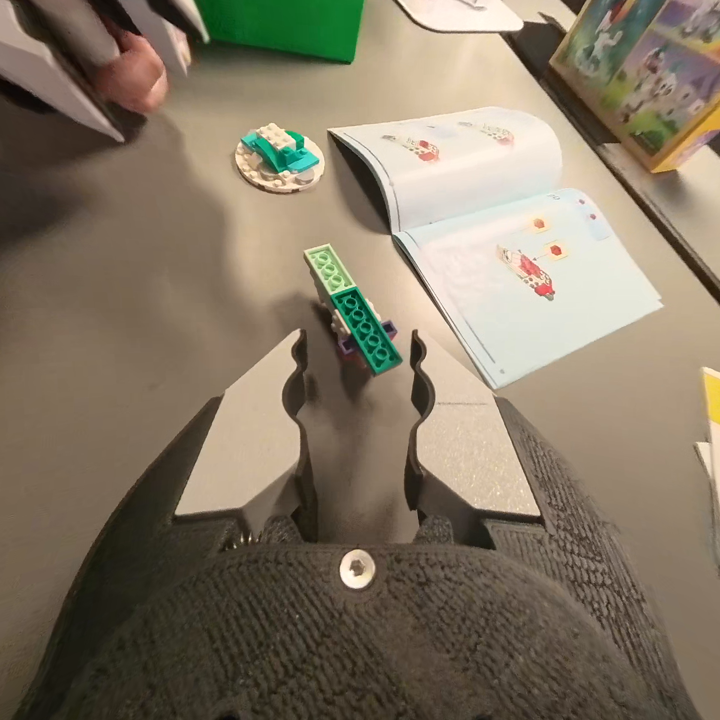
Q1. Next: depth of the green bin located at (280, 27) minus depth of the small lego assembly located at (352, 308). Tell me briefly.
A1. Close to 112 mm.

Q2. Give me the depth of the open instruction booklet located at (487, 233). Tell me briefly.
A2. Depth: 226 mm.

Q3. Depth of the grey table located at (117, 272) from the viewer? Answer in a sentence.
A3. I'd estimate 171 mm.

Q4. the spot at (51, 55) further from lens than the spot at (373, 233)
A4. Nope.

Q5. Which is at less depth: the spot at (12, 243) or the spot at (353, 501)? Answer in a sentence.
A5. It's the spot at (353, 501).

